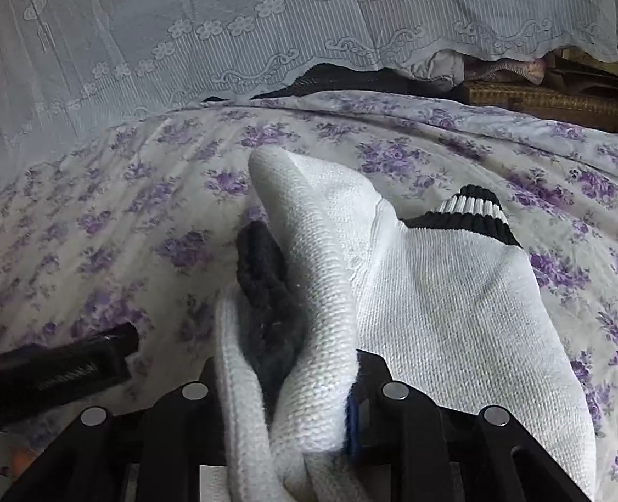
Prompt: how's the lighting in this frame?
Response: It's fairly dim and soft, but things are still clear enough to make out.

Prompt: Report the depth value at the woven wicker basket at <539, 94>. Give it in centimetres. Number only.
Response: 43.0

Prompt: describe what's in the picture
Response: A black gripper is at a white knit garment with black trim, lying on a purple floral bedsheet with a lacy pale curtain behind it.

